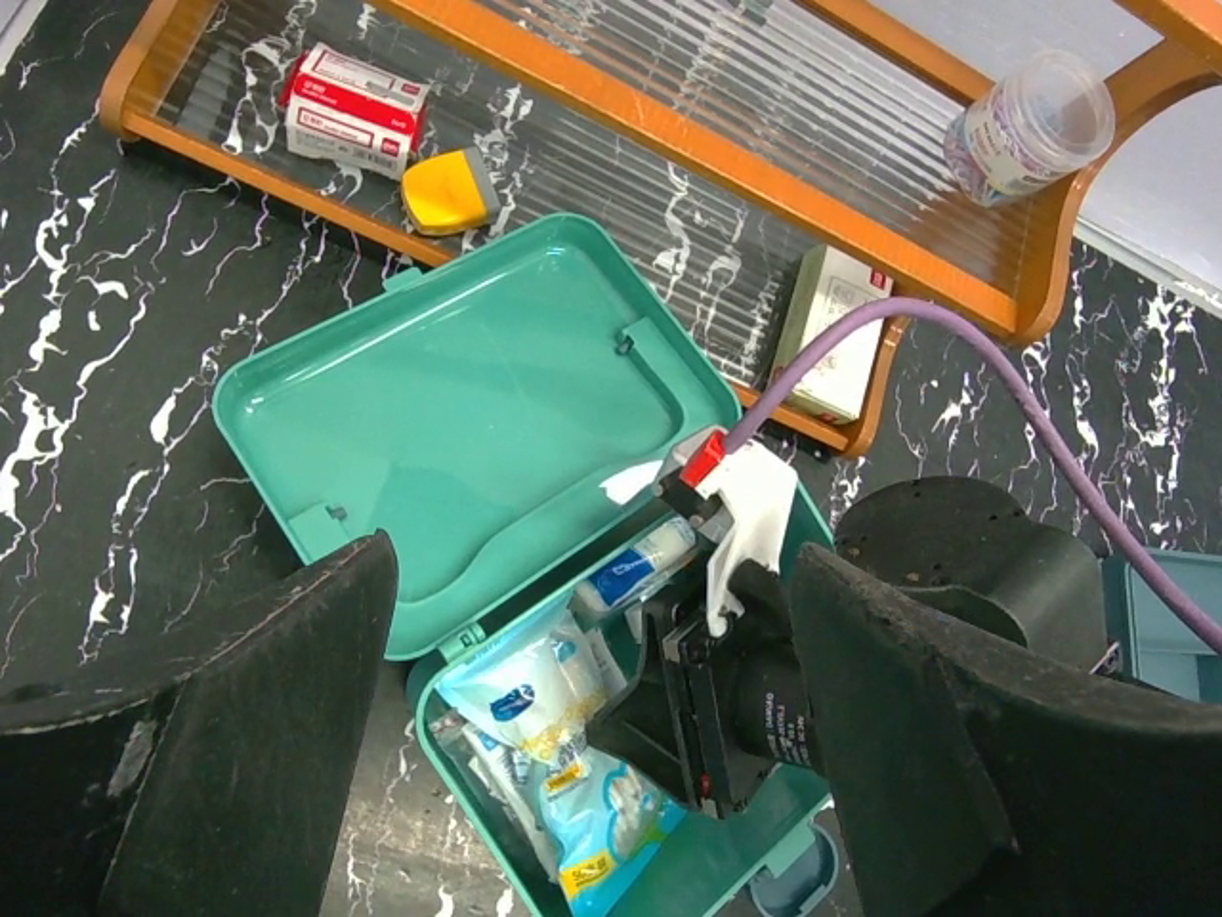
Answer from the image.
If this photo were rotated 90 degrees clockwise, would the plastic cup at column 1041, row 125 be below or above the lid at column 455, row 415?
below
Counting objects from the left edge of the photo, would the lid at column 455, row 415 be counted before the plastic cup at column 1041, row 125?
yes
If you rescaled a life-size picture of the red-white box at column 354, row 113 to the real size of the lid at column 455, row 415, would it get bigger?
yes
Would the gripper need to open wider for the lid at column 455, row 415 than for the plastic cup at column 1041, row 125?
yes
